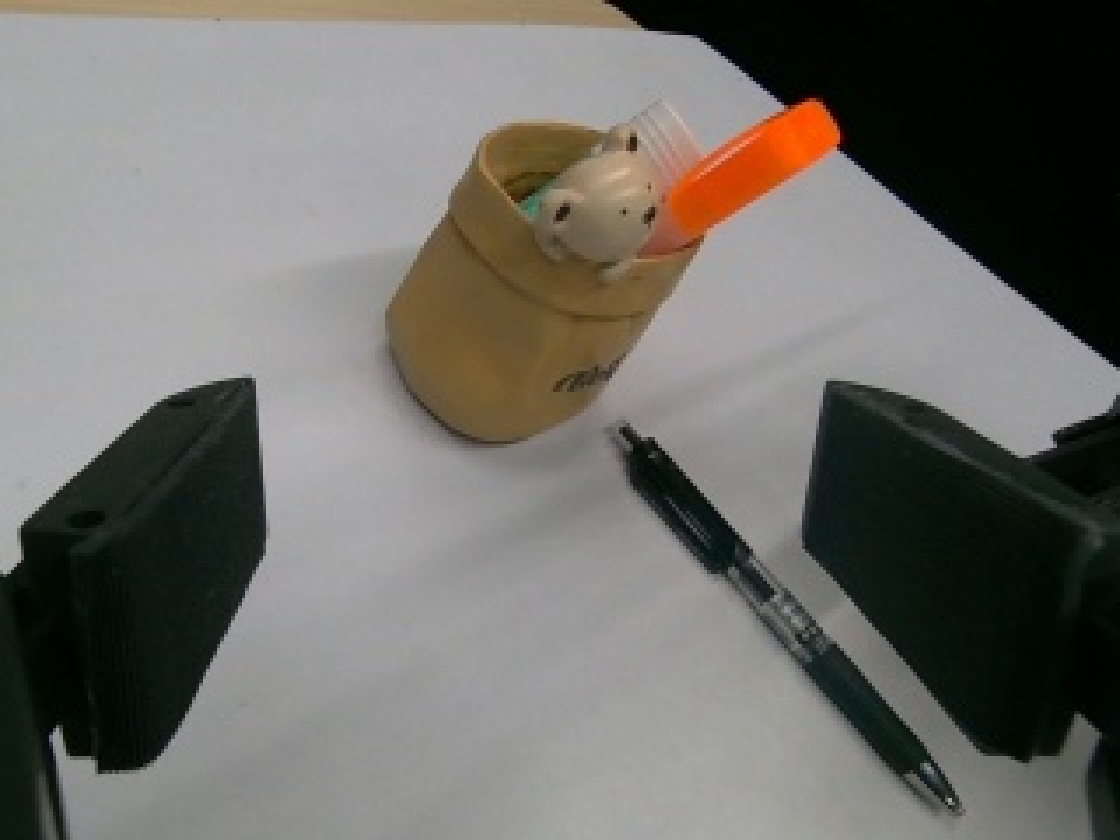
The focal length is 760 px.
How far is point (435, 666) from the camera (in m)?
0.20
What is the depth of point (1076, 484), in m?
0.22
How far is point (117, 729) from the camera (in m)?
0.07
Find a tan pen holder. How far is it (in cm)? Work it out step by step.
Pixel: (516, 330)
Endpoints: (439, 221), (628, 352)
Apparent size = sqrt((628 - 439)**2 + (352 - 221)**2) = 230 px
Physical size ~ 7.0 cm
Depth = focal length * physical size / apparent size = 760 * 7.0 / 230 = 23.1 cm
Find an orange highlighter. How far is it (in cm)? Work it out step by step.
Pixel: (778, 148)
Endpoints: (718, 151), (750, 201)
Apparent size = sqrt((750 - 718)**2 + (201 - 151)**2) = 59 px
Physical size ~ 1.5 cm
Depth = focal length * physical size / apparent size = 760 * 1.5 / 59 = 19.3 cm
